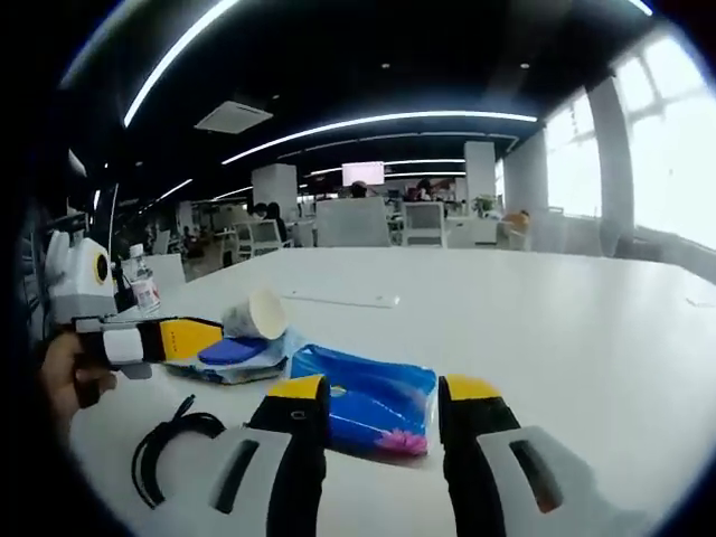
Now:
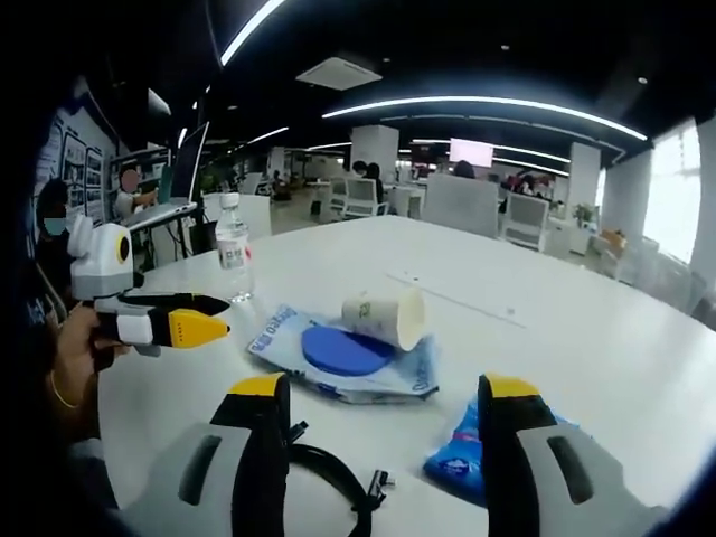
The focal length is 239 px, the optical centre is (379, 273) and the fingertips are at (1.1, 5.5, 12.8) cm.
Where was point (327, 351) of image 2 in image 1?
[213, 351]
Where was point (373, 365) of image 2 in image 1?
[243, 353]
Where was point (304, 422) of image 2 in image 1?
[193, 394]
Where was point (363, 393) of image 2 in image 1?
[234, 371]
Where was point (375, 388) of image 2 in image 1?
[241, 366]
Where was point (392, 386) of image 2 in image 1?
[255, 363]
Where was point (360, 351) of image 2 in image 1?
[237, 347]
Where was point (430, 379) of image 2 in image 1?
[283, 353]
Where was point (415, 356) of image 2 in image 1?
[278, 343]
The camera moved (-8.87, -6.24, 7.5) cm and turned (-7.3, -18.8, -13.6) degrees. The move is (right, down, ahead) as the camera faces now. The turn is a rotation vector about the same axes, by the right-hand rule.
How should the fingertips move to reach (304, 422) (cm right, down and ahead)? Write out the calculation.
In image 1: (193, 394)
Lens distortion: noticeable, but triangulation still works here
With the camera's turn undone = (193, 394) rotated by (7.3, 18.8, 13.6) degrees = (286, 312)
Shift in y = 312 - 422 = -110 px
Pixels from centre = 312 - 273 = 39 px
Depth = (focal length · move down - pixels from centre · move ahead) / shift = (239 · (-6.24) - 39 · 7.5) / (-110) = (-1491.36 - 292.5) / (-110) = -1783.86 / (-110) = 16.2 cm
Right of the camera ≈ -6.2 cm
Down from the camera ≈ 12.4 cm
Offset = (right, down, depth) - fingertips = (-6.2, 12.4, 16.2) - (1.1, 5.5, 12.8) = (-7.3, 6.9, 3.4) cm
Between the fingers? no
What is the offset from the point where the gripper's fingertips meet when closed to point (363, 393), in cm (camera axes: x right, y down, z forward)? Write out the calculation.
In image 1: (234, 371)
Lens distortion: noticeable, but triangulation still works here
With the camera's turn undone = (234, 371) rotated by (7.3, 18.8, 13.6) degrees = (317, 305)
Shift in y = 305 - 393 = -88 px
Pixels from centre = 305 - 273 = 32 px
Depth = (focal length · move down - pixels from centre · move ahead) / shift = (239 · (-6.24) - 32 · 7.5) / (-88) = (-1491.36 - 240) / (-88) = -1731.36 / (-88) = 19.7 cm
Right of the camera ≈ -1.5 cm
Down from the camera ≈ 10.9 cm
Offset = (right, down, depth) - fingertips = (-1.5, 10.9, 19.7) - (1.1, 5.5, 12.8) = (-2.6, 5.4, 6.9) cm
Between the fingers? no
